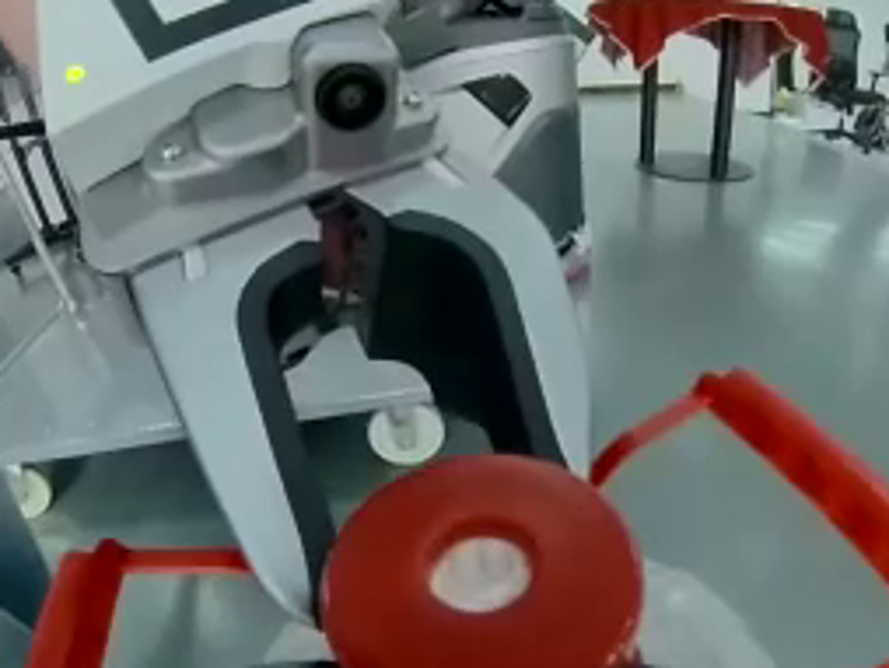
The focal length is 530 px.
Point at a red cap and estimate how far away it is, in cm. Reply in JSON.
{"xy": [421, 655], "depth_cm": 8.8}
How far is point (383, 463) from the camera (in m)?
0.891
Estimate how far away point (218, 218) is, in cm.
12.7
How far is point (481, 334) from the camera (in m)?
0.166
